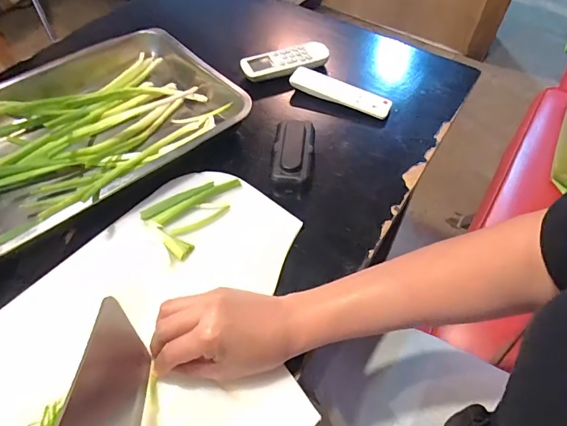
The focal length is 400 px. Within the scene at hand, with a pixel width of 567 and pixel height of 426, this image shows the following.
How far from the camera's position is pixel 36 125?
0.550 m

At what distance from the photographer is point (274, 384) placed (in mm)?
344

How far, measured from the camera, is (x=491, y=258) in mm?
301

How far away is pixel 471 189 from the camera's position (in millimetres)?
1348

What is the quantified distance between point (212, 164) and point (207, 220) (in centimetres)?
8.1

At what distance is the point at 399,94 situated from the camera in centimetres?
58.4

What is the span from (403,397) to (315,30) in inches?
22.39

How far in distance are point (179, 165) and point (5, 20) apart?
7.127 ft

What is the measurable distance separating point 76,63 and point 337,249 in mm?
460

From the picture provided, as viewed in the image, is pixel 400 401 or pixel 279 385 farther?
pixel 400 401

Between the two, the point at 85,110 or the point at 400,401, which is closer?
the point at 400,401

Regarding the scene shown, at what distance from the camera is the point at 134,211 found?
44.5 centimetres

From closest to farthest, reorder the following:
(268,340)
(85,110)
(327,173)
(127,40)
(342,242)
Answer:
(268,340) < (342,242) < (327,173) < (85,110) < (127,40)

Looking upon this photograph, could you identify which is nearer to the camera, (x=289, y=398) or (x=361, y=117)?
(x=289, y=398)

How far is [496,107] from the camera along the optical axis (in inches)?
61.58

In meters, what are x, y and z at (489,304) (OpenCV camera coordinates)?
(0.159, 0.070, 0.305)

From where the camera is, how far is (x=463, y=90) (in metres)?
0.568

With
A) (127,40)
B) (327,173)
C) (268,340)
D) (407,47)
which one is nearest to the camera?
(268,340)

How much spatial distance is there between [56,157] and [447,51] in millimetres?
2017

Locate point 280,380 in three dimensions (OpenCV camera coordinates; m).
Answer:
(-0.002, 0.142, 0.345)

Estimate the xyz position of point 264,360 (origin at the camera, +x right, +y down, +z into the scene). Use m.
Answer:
(-0.015, 0.118, 0.326)

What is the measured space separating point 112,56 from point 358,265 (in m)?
0.475

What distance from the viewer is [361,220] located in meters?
0.448
